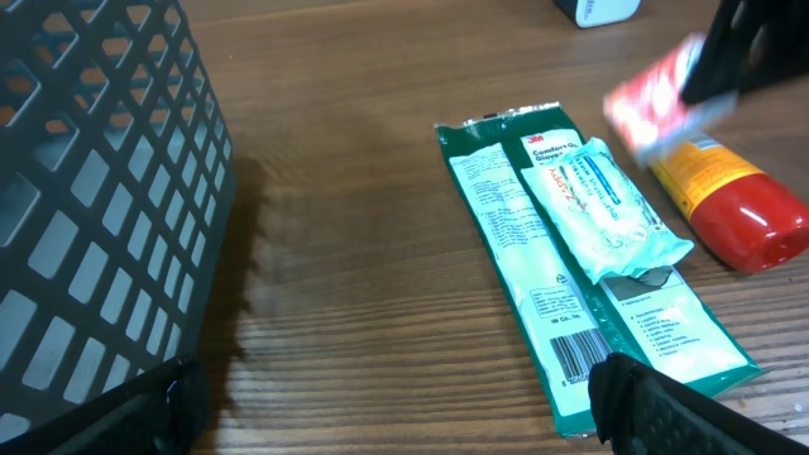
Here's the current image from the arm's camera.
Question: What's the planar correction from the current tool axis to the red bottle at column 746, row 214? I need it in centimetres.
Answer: right 23.7 centimetres; down 4.3 centimetres

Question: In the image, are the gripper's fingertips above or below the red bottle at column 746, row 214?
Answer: below

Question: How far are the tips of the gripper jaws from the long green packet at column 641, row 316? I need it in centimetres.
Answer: 25.1 centimetres

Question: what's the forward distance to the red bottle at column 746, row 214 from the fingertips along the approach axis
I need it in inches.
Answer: 7.4 inches

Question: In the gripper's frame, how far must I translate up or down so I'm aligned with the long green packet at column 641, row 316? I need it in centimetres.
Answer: down 10.7 centimetres

